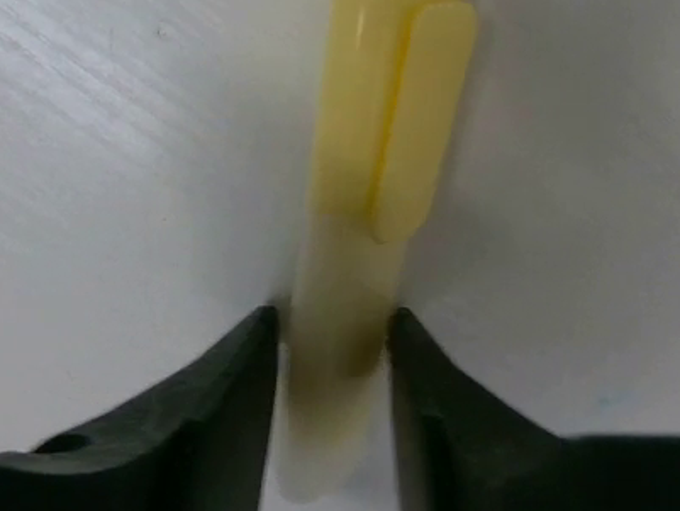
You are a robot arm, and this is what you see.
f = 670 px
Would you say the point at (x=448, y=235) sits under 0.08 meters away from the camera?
nope

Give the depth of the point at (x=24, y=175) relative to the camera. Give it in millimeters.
132 millimeters

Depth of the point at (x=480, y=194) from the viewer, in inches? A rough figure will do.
5 inches

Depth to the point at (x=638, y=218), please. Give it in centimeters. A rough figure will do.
13 centimeters

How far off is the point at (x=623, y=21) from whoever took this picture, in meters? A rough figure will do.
0.11 meters

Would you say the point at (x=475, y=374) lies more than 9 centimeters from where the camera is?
yep

